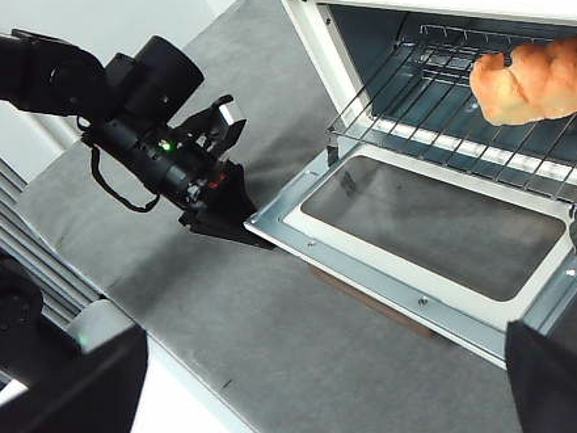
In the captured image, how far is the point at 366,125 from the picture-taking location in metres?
0.604

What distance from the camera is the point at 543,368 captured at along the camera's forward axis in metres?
0.100

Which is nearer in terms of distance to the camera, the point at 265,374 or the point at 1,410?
the point at 1,410

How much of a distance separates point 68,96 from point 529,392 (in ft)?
1.552

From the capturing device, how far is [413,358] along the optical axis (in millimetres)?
460

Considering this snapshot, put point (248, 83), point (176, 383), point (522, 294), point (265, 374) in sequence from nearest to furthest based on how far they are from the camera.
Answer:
point (522, 294), point (265, 374), point (176, 383), point (248, 83)

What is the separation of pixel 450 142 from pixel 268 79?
1.170 ft

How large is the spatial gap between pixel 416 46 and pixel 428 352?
330 millimetres

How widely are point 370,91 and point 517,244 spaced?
21.5 cm

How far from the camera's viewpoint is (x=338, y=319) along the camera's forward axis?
1.687ft

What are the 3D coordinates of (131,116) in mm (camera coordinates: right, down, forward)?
(-140, -90, 539)

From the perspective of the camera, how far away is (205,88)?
0.872 meters

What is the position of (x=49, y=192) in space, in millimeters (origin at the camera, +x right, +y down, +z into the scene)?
(-340, -35, 867)

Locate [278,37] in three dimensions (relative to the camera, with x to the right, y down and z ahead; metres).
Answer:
(-0.015, -0.268, 0.881)

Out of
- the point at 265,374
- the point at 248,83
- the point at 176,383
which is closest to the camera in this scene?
the point at 265,374

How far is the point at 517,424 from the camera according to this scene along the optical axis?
15.60 inches

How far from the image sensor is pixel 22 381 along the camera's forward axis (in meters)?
0.583

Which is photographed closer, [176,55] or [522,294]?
[522,294]

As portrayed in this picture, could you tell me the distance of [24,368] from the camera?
56.6 centimetres

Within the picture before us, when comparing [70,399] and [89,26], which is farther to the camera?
[89,26]

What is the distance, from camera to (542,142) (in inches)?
18.33

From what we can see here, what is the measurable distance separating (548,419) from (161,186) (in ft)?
1.593

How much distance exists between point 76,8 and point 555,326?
1.482 m
